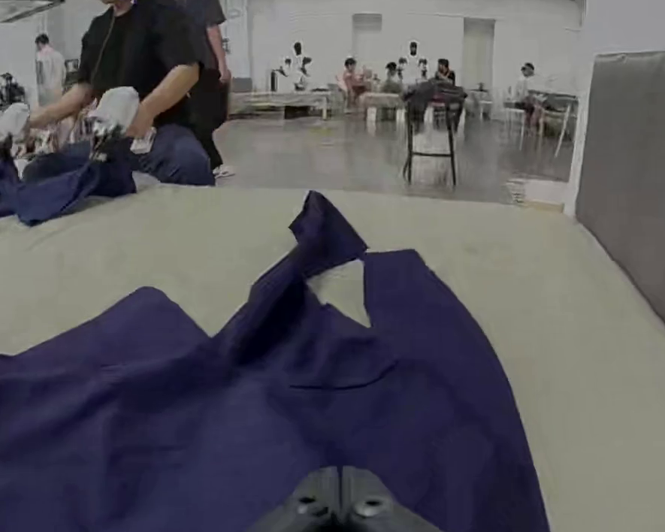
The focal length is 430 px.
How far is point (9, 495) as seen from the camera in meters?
0.239

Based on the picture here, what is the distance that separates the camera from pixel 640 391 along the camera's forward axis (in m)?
0.363

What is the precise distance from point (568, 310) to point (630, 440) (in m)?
0.238

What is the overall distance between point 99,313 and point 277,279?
0.245 m

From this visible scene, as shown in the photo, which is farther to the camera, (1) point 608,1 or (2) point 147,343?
(1) point 608,1

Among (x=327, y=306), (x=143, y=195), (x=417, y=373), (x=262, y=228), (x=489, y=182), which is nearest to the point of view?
(x=417, y=373)

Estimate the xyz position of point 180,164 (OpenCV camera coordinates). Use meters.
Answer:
(-0.446, -0.302, 1.190)

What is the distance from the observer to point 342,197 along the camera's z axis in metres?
0.991

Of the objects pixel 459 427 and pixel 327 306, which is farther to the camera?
pixel 327 306

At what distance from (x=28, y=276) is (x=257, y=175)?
2.955m

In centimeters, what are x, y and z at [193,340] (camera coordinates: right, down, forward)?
(-14.7, 7.8, 43.0)

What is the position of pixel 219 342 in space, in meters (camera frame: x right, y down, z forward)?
(-0.112, 0.074, 0.405)

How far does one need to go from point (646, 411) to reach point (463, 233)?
48.7cm

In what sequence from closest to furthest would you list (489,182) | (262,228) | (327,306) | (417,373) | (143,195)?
(417,373), (327,306), (262,228), (143,195), (489,182)

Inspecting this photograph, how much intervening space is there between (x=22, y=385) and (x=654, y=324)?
763 mm

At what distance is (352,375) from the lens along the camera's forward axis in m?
0.382

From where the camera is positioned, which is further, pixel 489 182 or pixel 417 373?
pixel 489 182

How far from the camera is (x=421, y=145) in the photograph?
298.1cm

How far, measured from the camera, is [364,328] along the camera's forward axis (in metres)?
0.432

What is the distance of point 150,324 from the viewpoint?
456 millimetres

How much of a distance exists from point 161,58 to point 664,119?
54.25 inches

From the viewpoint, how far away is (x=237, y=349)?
15.61 inches

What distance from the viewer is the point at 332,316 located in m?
0.452
